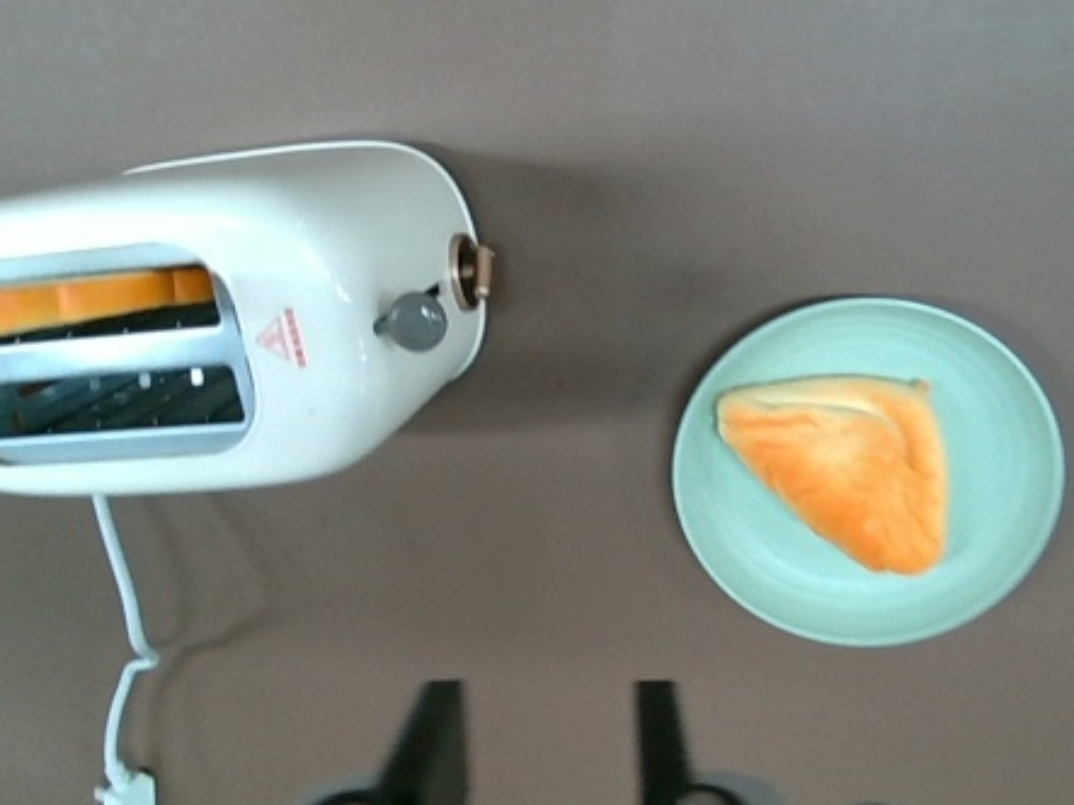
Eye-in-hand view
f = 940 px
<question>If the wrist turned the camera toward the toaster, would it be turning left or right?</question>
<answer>Left</answer>
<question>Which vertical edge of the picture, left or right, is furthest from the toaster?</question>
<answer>Right</answer>
